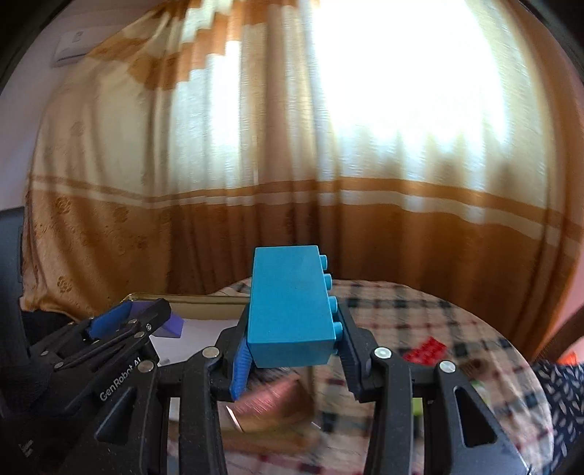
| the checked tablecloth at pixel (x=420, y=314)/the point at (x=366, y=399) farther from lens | checked tablecloth at pixel (x=420, y=314) |
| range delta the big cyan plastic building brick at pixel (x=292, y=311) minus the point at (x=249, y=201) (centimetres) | -63.4 |
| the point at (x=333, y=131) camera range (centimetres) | 50.7 |
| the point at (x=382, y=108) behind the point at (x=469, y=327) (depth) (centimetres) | 18.2 |
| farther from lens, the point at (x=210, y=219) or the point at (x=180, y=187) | point at (x=180, y=187) |
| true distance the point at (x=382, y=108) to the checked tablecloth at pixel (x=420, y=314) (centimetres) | 45.6 |
